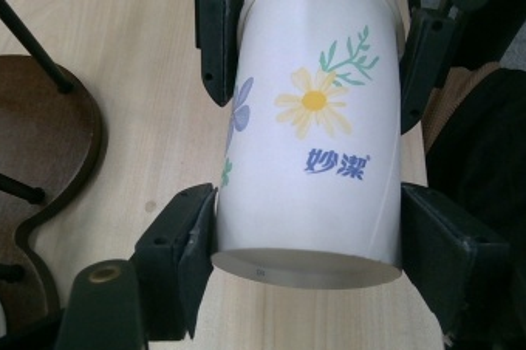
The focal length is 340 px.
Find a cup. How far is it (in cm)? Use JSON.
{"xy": [311, 194], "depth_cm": 6.7}
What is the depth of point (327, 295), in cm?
16.4
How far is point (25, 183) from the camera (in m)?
0.167
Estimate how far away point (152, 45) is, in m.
0.212
